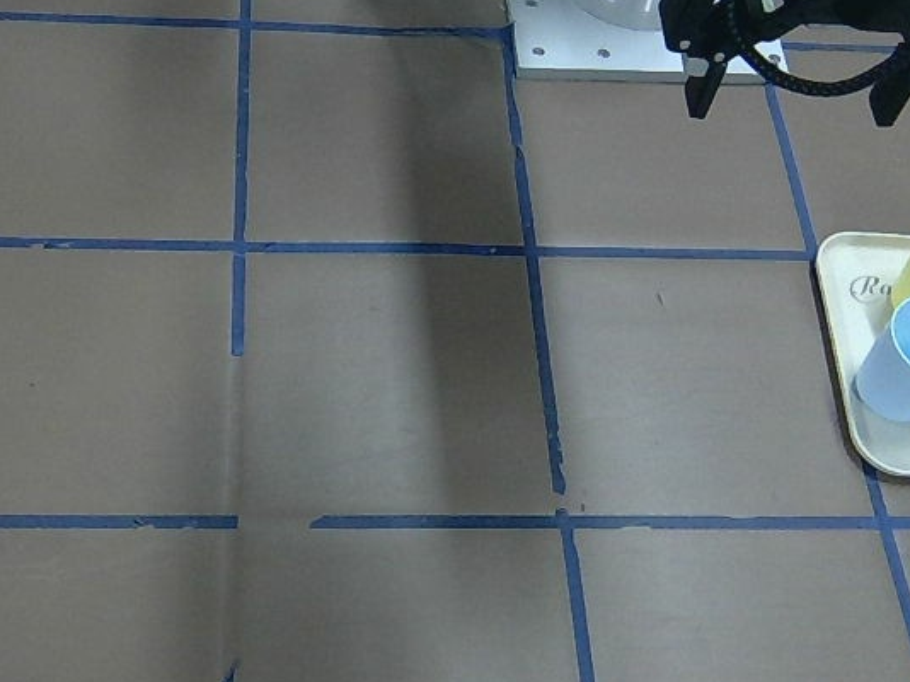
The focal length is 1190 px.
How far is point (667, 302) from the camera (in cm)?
95.8
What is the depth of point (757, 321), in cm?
95.3
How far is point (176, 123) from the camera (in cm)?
102.9
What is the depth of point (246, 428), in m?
0.89
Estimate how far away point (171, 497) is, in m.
0.86
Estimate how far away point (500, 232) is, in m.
0.99
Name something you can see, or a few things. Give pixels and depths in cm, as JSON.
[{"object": "cream plastic tray", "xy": [859, 275], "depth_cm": 98.1}]
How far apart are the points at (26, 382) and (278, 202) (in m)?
0.26
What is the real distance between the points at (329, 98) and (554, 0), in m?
0.24
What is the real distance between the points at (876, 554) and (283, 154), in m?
0.56
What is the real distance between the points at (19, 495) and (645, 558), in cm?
45.3
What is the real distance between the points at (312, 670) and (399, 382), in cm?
23.0
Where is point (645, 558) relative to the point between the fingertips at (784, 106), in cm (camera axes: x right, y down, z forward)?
0.2, 27.1, 26.7
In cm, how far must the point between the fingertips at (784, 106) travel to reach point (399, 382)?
39.6
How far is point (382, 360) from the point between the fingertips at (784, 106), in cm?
40.2
